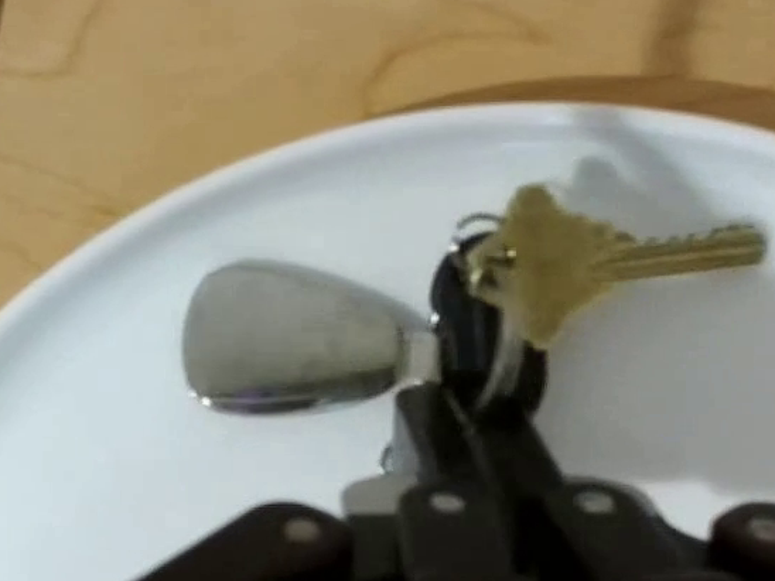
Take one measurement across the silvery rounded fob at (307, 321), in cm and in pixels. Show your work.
Physical span ≈ 2.4 cm
Edges: (307, 267), (307, 409)
Span in pixels = 409 − 267 = 142 px
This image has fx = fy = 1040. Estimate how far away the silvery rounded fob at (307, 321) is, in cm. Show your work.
Depth = focal length × physical span / span in pixels = 1040 × 2.4 / 142 = 17.6 cm
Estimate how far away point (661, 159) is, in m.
0.169
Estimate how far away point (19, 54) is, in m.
0.191
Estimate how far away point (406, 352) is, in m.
0.177
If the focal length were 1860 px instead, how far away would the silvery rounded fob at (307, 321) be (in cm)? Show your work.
Depth = focal length × physical span / span in pixels = 1860 × 2.4 / 142 = 31.4 cm
